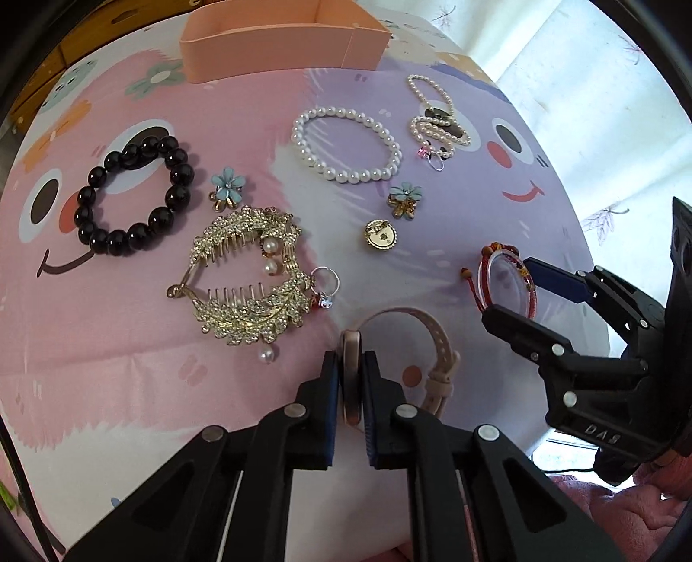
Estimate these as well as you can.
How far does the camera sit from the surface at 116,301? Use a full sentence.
The range from the camera to the surface at 116,301 is 10.9 cm.
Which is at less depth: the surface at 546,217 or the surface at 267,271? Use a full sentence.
Comparing how far the surface at 546,217 and the surface at 267,271 are from the camera, the nearer is the surface at 267,271.
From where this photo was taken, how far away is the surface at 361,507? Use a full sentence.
The camera depth at the surface at 361,507 is 11.9 cm.
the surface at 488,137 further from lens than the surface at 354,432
Yes.
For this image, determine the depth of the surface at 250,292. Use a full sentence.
The estimated depth of the surface at 250,292 from the camera is 12.9 cm.
